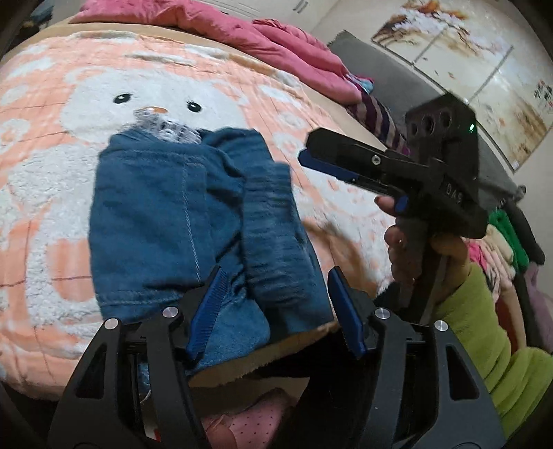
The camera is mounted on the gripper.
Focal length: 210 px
Need depth of the spot at pixel (401,117) from the camera. [millimeters]
=> 1199
Given the spot at pixel (321,313) and the spot at pixel (354,272), return the one farther from the camera.
=> spot at pixel (354,272)
What is the depth value of the spot at pixel (237,393) (millimeters)?
=> 440
Seen from the camera, which is farther off, the spot at pixel (162,132) or the spot at pixel (227,97)?
=> spot at pixel (227,97)
distance camera the spot at pixel (437,311)
[millimeters]
=> 154
